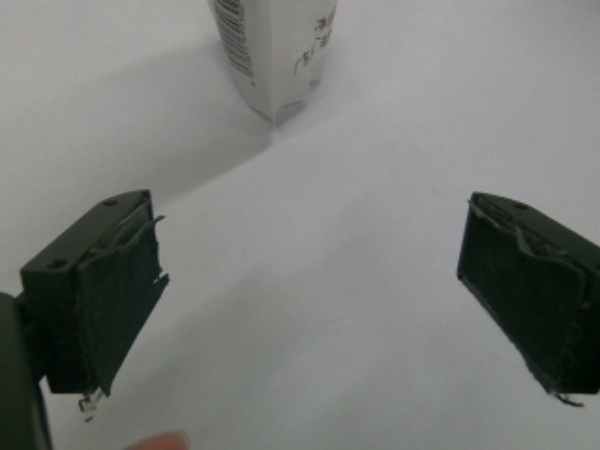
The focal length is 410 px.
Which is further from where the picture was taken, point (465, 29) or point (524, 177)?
point (465, 29)

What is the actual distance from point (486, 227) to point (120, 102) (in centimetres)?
15.5

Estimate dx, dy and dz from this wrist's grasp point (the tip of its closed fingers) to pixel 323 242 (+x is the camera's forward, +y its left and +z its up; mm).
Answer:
(45, -8, -11)

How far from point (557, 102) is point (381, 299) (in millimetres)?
148

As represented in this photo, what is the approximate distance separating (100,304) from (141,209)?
0.084ft

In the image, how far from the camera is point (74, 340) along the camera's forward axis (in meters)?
0.069

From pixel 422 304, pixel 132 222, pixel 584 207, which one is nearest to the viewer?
pixel 132 222

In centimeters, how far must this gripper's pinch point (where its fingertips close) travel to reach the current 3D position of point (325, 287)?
4.6

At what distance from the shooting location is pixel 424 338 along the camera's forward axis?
0.140m

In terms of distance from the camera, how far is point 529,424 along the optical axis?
0.427 feet

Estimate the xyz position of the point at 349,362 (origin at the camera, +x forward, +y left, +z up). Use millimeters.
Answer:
(133, -16, -45)

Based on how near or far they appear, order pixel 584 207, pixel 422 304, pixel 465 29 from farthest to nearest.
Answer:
pixel 465 29 → pixel 584 207 → pixel 422 304

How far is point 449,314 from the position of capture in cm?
14.5

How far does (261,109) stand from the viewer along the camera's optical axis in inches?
6.92

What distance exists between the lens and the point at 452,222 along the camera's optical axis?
16.4 cm

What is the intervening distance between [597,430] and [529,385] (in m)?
0.023

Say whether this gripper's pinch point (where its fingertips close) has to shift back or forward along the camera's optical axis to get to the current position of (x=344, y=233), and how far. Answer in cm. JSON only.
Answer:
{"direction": "forward", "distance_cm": 4.8}

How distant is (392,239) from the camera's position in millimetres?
157

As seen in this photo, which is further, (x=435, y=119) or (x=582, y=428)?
(x=435, y=119)

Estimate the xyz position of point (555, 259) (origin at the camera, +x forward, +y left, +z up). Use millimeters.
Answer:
(76, -47, -6)

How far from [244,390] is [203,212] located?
0.066 metres

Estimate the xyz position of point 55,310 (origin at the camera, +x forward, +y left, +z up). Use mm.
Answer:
(67, 42, -15)

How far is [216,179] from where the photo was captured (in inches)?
6.34

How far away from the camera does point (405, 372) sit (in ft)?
0.437

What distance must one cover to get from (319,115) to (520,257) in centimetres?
12.0

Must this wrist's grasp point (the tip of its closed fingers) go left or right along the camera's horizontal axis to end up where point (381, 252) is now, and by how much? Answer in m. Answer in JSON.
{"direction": "right", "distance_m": 0.030}

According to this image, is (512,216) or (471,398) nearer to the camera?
(512,216)
